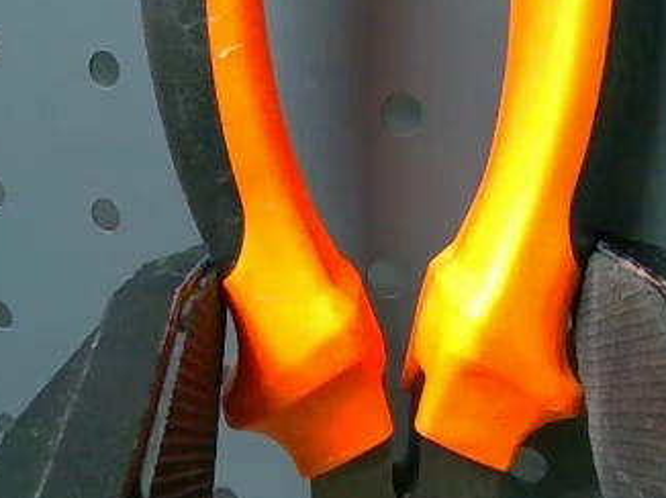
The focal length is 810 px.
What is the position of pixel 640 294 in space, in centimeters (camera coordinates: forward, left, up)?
(7.8, -3.0, -0.4)

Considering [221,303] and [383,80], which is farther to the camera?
[383,80]

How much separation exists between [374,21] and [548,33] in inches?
1.30

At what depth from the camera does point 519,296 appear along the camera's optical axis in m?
0.09

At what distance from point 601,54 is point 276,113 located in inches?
1.31

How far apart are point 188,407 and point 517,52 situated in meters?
0.05

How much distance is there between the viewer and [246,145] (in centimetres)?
8.1

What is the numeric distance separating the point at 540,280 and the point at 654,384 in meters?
0.02

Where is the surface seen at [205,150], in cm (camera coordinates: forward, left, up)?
(8.1, 1.3, 1.0)

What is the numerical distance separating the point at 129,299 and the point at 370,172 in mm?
47

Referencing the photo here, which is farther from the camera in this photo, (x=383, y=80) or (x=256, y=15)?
(x=383, y=80)

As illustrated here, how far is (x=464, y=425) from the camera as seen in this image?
0.09 m

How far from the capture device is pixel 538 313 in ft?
0.29

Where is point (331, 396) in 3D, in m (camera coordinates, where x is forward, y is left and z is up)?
(0.090, 0.000, -0.016)

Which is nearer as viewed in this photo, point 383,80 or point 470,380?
point 470,380

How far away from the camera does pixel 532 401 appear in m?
0.09

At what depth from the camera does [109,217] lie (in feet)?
0.45

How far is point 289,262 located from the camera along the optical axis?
0.280 ft

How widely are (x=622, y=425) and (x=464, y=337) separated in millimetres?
18

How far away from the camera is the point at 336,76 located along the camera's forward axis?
0.11 meters

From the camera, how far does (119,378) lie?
0.07m
